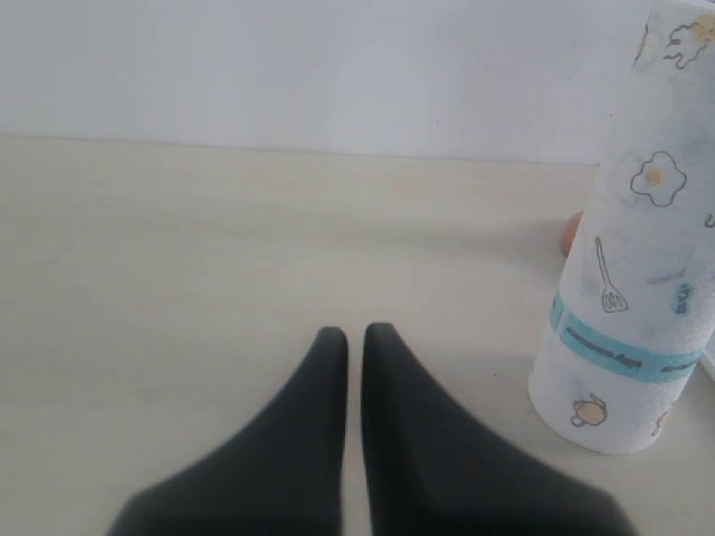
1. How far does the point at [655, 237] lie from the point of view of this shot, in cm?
approximately 26.1 cm
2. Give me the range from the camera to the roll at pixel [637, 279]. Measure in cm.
approximately 27.3 cm
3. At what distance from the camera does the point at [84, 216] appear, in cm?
approximately 52.1 cm
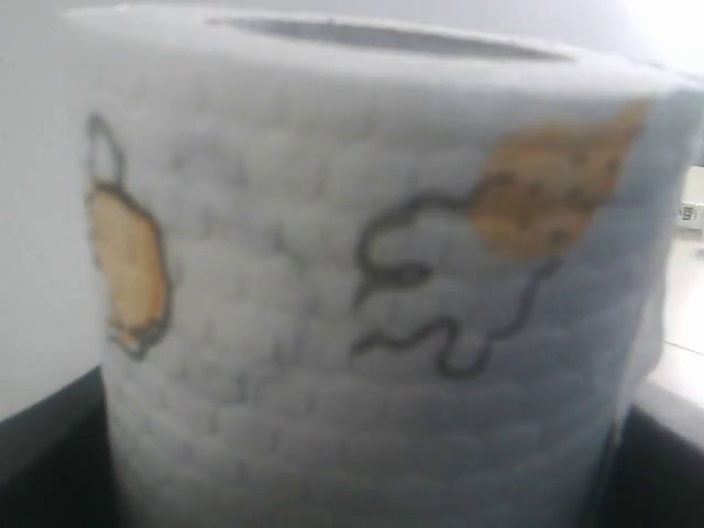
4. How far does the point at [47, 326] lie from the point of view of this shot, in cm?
approximately 45.2 cm
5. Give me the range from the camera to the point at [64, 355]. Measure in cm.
approximately 46.7 cm
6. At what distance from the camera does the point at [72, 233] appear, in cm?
approximately 44.8 cm
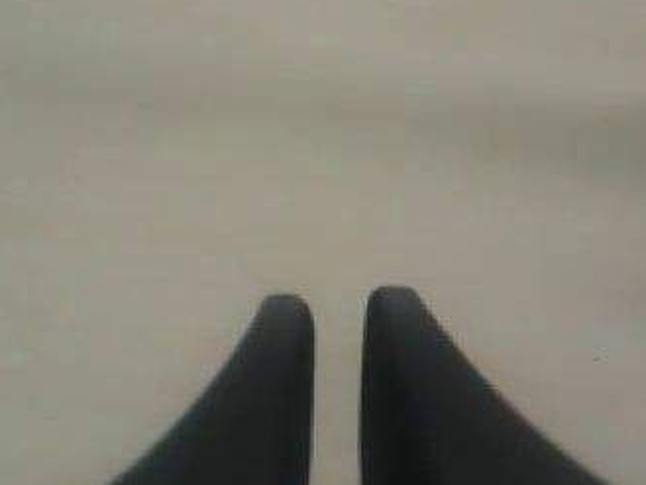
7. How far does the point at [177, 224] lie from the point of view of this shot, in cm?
approximately 43.4 cm
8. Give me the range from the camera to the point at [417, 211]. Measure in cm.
approximately 45.3 cm
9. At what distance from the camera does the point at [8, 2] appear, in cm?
approximately 59.6 cm
